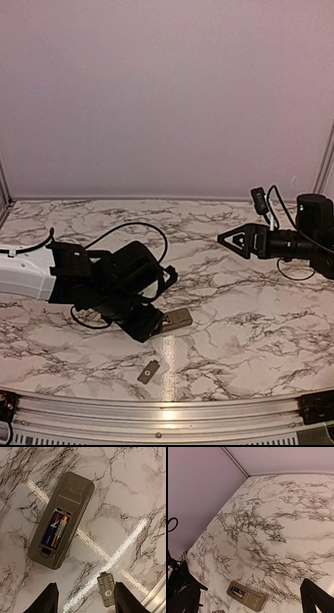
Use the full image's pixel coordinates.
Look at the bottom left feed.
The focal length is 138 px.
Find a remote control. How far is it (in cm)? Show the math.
Position in the image: (74, 492)
Opposite edges: (41, 564), (79, 475)
Size in pixels = sqrt((79 - 41)^2 + (564 - 475)^2) = 97 px
Actual size: about 12.9 cm
Depth = focal length * actual size / size in pixels = 138 * 12.9 / 97 = 18.4 cm
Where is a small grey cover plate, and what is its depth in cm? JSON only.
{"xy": [106, 590], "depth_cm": 18.8}
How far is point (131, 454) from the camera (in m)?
0.214
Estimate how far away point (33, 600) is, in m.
0.177
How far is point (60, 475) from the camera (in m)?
0.198
